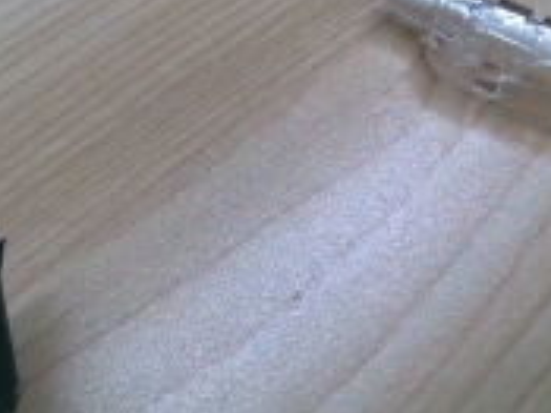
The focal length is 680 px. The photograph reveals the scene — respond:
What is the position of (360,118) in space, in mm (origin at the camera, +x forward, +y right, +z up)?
(115, 14, 14)

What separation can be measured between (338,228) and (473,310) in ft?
0.077

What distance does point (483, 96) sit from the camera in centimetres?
11.6

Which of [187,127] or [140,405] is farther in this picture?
[187,127]

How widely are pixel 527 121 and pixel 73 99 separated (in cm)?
7.6

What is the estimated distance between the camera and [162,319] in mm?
98

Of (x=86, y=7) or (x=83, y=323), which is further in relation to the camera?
(x=86, y=7)

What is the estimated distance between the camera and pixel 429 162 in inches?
4.35

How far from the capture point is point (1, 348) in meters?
0.081

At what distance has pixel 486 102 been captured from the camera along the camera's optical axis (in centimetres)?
11.6

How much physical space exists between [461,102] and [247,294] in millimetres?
49

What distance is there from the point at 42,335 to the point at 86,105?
0.040 meters

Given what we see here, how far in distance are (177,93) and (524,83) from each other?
58mm

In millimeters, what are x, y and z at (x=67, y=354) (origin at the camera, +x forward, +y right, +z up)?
(96, -29, -21)

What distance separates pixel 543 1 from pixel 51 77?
8.9 centimetres

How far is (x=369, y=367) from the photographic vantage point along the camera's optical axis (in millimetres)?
94

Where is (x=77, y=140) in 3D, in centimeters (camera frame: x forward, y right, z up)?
(11.3, -3.2, 1.1)

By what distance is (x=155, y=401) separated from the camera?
0.092 m

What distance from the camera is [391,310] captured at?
0.098 meters

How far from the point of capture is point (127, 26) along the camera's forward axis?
124 mm
